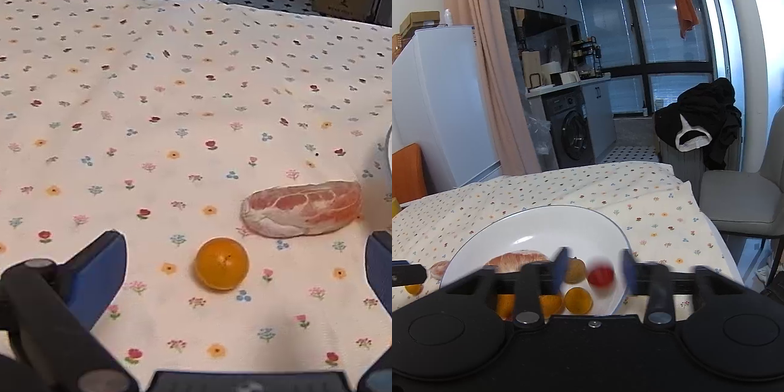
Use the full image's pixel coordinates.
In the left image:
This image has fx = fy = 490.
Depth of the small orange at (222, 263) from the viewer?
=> About 221 mm
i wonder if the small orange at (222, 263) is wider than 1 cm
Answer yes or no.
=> Yes
